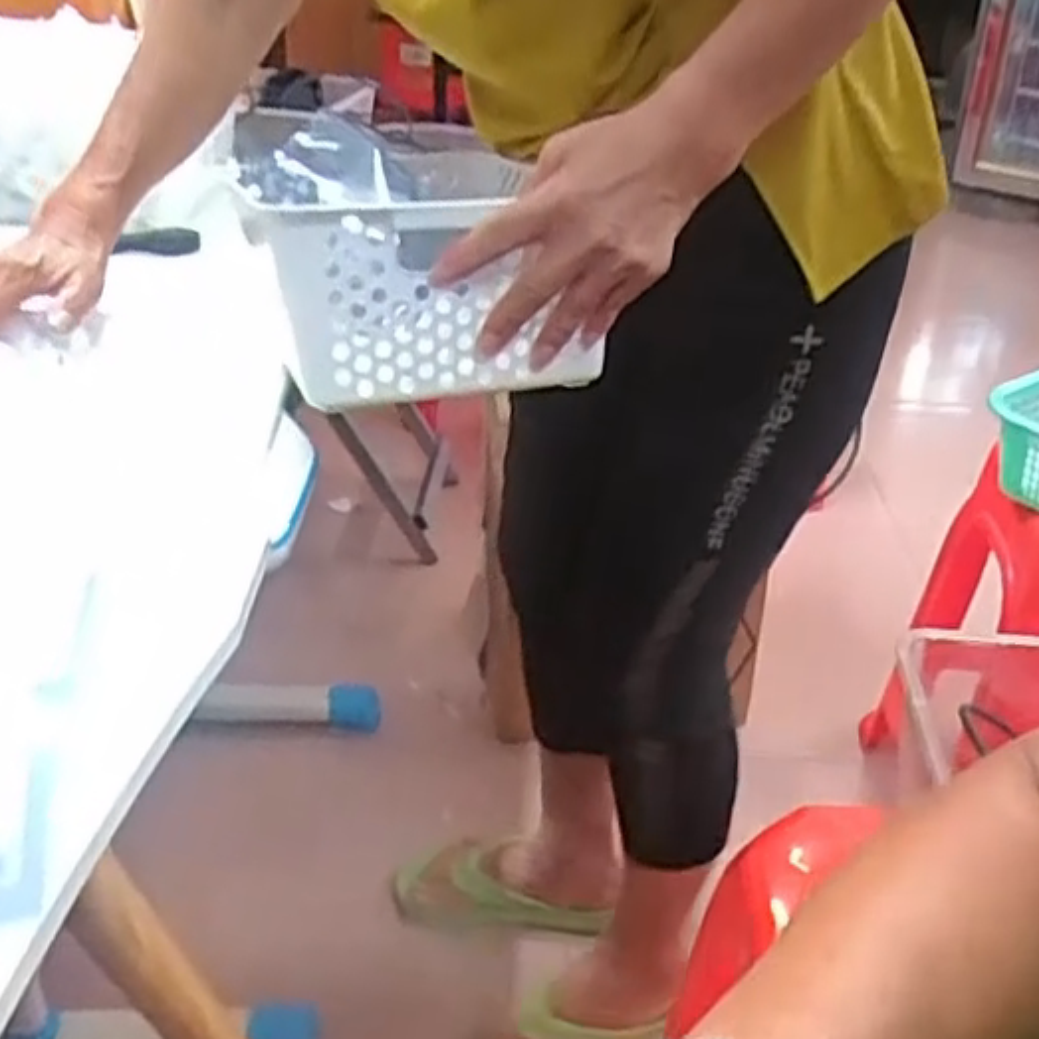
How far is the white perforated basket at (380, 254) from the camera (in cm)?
75.6
